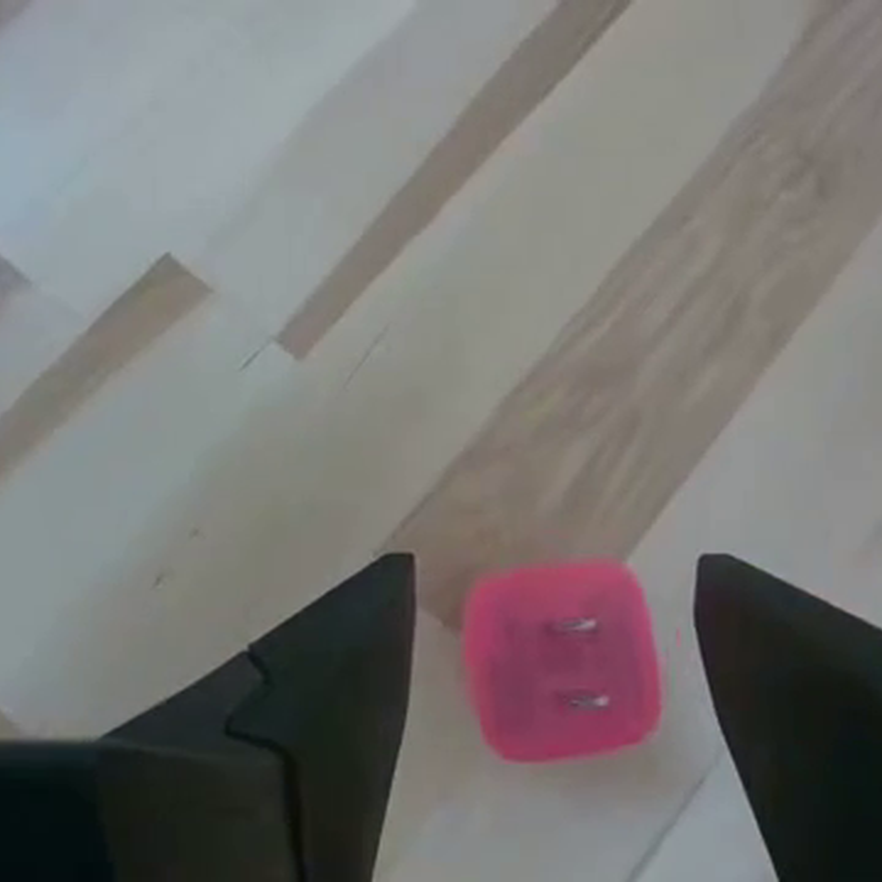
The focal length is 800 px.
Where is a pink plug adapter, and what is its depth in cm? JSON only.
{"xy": [559, 633], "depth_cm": 14.3}
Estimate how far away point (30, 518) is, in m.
0.18
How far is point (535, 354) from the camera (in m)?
0.20
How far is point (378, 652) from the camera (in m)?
0.08
